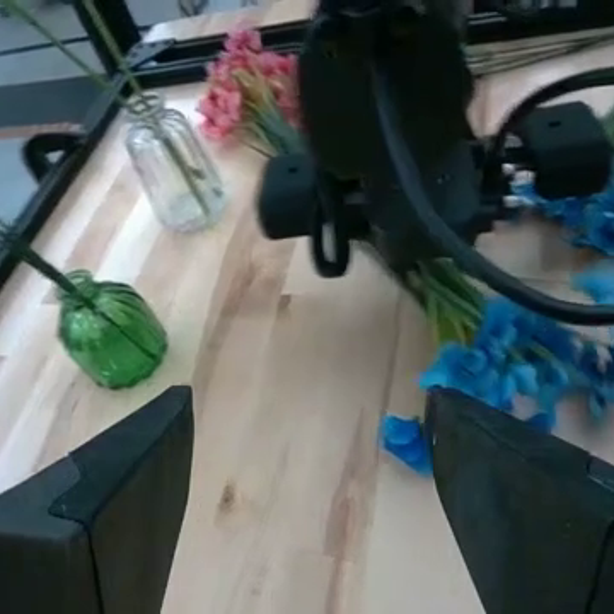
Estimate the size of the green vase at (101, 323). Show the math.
Physical size ≈ 7.5 cm
Endpoints: (73, 295), (150, 372)
Apparent size = √((150 − 73)² + (372 − 295)²) = 109 px
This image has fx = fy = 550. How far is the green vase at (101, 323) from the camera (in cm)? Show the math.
Distance from the camera = focal length × physical size / apparent size = 550 × 7.5 / 109 = 37.8 cm
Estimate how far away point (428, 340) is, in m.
0.350
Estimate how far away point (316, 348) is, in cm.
37.1
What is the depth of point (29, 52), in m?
3.290
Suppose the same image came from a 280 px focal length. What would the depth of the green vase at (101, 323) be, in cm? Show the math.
Distance from the camera = focal length × physical size / apparent size = 280 × 7.5 / 109 = 19.3 cm
